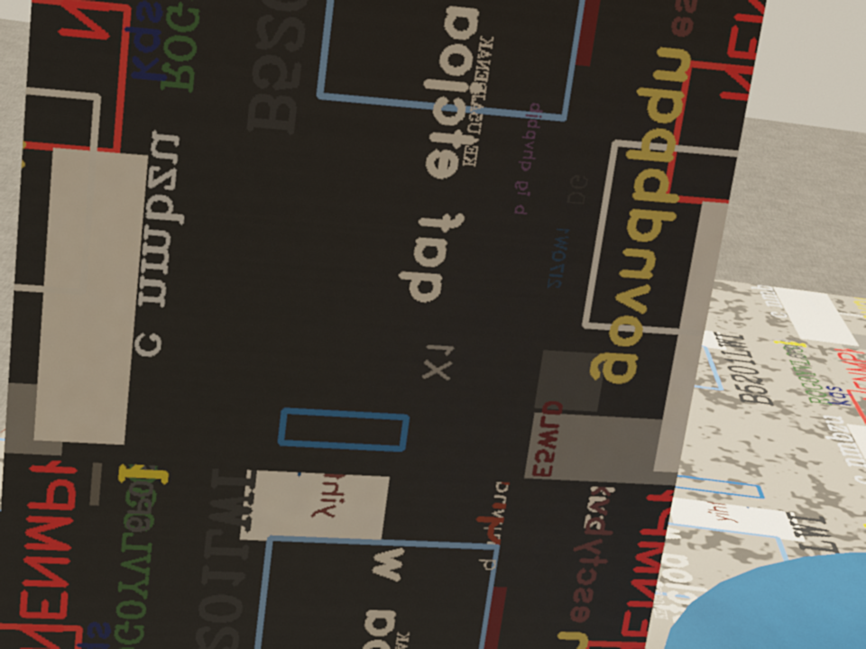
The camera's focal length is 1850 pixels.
Is the camera more than 3.3 meters away from point (741, 157)? Return a boolean. true
What depth would a depth sensor at the camera report for point (101, 605) (m)? Roughly is fine. 0.50 meters
camera to point (519, 569) distance pls
(in m) Roughly is fine. 0.52 meters
Measured from the camera, is point (773, 209) farther than point (460, 110)? Return a boolean. true
